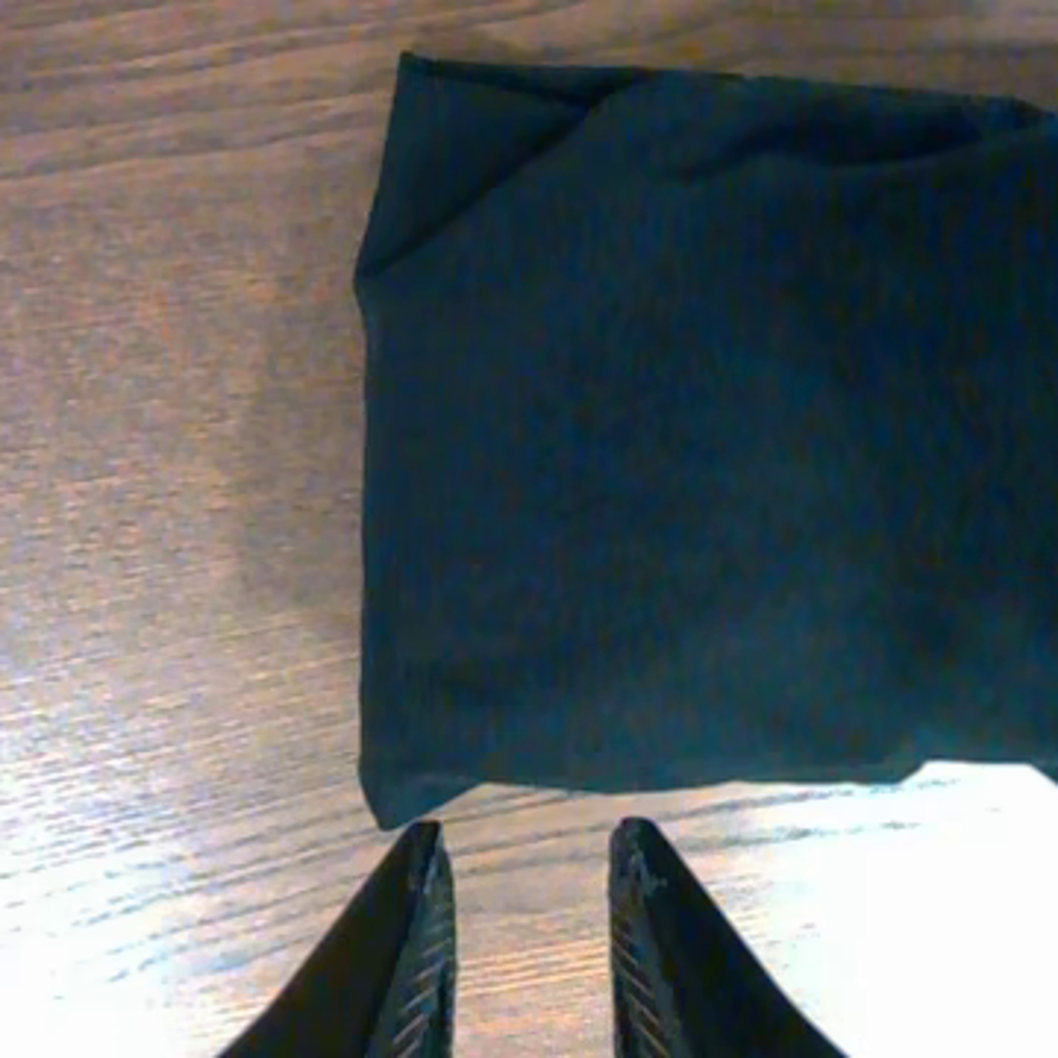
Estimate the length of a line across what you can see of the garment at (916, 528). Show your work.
Real size ≈ 12.2 cm
Endpoints: (916, 92), (916, 765)
Size in the image = 765 - 92 = 673 px
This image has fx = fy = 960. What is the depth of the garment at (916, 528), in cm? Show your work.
Distance from the camera = focal length · real size / size in the image = 960 · 12.2 / 673 = 17.4 cm
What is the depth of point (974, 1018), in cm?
24.6
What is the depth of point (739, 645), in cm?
16.3
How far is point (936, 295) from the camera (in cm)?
16.7
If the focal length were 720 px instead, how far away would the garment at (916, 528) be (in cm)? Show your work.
Distance from the camera = focal length · real size / size in the image = 720 · 12.2 / 673 = 13.1 cm
